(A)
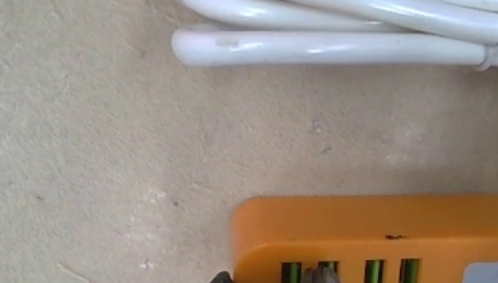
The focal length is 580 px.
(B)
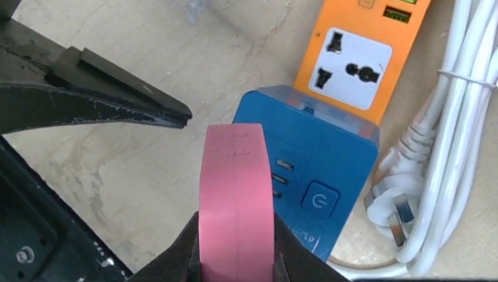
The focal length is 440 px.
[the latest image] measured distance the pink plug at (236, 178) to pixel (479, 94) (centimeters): 15
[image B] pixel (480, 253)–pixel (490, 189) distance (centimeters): 4
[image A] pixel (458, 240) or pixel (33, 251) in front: pixel (458, 240)
